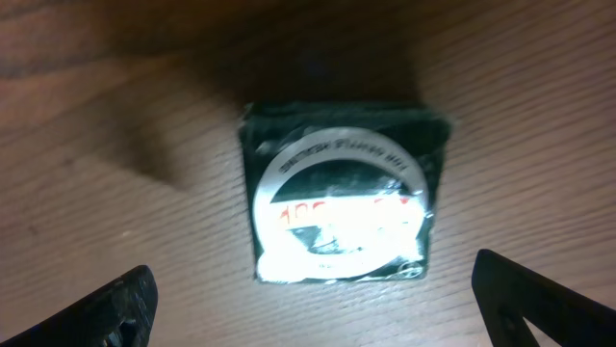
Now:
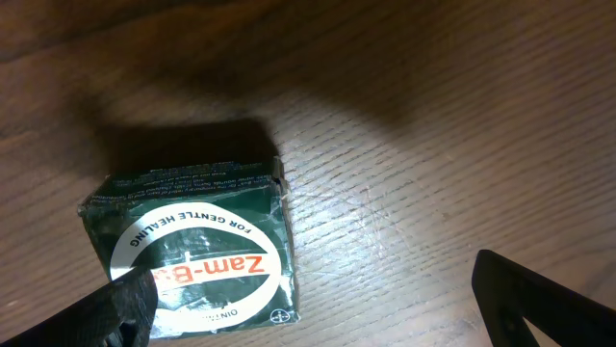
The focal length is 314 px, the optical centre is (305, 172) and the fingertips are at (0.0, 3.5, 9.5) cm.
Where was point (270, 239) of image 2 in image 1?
[424, 179]
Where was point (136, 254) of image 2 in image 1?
[282, 182]
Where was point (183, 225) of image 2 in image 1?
[337, 154]
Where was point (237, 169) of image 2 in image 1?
[391, 104]
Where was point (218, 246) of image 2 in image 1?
[364, 183]
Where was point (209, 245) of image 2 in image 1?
[355, 181]
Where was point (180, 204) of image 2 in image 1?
[342, 129]
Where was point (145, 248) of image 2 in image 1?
[293, 176]
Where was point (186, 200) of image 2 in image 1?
[350, 124]
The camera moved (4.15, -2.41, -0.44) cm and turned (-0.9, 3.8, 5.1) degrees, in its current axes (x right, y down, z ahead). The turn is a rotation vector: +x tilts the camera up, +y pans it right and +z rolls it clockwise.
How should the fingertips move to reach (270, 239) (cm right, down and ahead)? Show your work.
Same point in image 1: (424, 179)
Lens distortion: small
Corrected for the turn = (424, 179) rotated by (0.9, -3.8, -5.1) degrees = (401, 165)
Parallax in x = 401 − 270 = 131 px
Pixels from centre = 401 − 305 = 96 px
Depth = (focal length × move right − pixels from centre × move ahead) / parallax = (314 × 4.15 − 96 × (-0.44)) / 131 = (1303.1 − (-42.24)) / 131 = 1345.34 / 131 = 10.3 cm
Right of the camera = (x − centre x) × depth / focal length = (270 − 305) × 10.3 / 314 = -1.1 cm
Down from the camera = (y − centre y) × depth / focal length = (239 − 172) × 10.3 / 314 = 2.2 cm
From the fingertips = (right, down, depth) − fingertips = (-1.1, 2.2, 10.3) − (0.0, 3.5, 9.5) = (-1.1, -1.3, 0.8) cm
Is that point where the fingertips would close? maybe
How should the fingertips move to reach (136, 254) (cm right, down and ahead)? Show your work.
Same point in image 1: (282, 182)
Lens distortion: small
Corrected for the turn = (282, 182) rotated by (0.9, -3.8, -5.1) degrees = (262, 180)
Parallax in x = 262 − 136 = 126 px
Pixels from centre = 262 − 305 = -43 px
Depth = (focal length × move right − pixels from centre × move ahead) / parallax = (314 × 4.15 − (-43) × (-0.44)) / 126 = (1303.1 − 18.92) / 126 = 1284.18 / 126 = 10.2 cm
Right of the camera = (x − centre x) × depth / focal length = (136 − 305) × 10.2 / 314 = -5.5 cm
Down from the camera = (y − centre y) × depth / focal length = (254 − 172) × 10.2 / 314 = 2.7 cm
From the fingertips = (right, down, depth) − fingertips = (-5.5, 2.7, 10.2) − (0.0, 3.5, 9.5) = (-5.5, -0.8, 0.7) cm
Is that point where the fingertips would close? no
